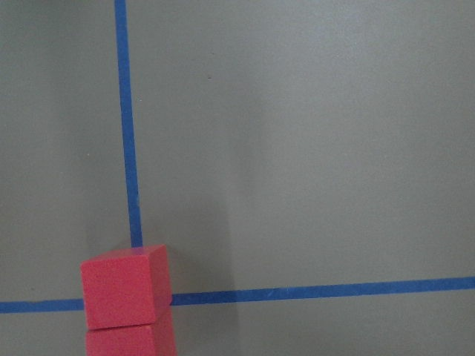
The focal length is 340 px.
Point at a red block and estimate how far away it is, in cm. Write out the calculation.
Location: (126, 282)
Edges: (83, 292), (169, 282)
Apparent size = sqrt((169 - 83)^2 + (292 - 282)^2) = 87 px
Actual size ≈ 6.6 cm
Depth = focal length * actual size / apparent size = 340 * 6.6 / 87 = 25.8 cm
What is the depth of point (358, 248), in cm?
28.5
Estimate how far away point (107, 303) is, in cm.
24.7
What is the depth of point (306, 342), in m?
0.286
